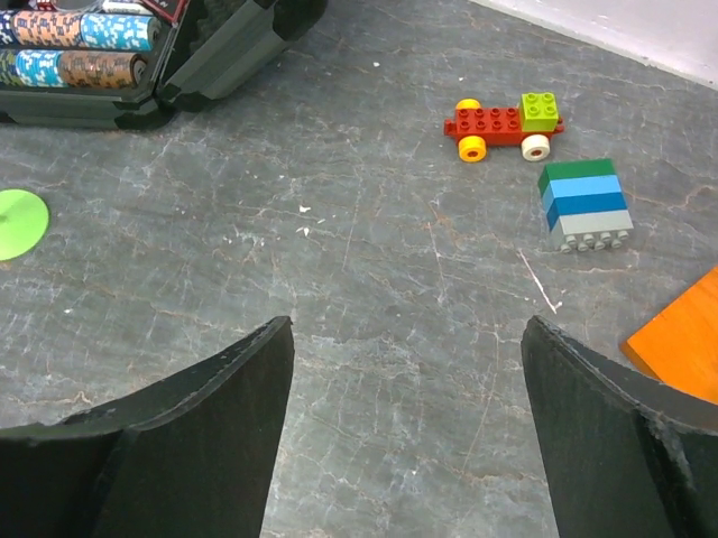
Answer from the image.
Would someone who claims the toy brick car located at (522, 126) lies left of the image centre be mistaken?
yes
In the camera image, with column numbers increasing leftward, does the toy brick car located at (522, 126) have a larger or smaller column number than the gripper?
smaller
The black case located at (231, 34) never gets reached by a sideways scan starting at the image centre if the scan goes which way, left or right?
right
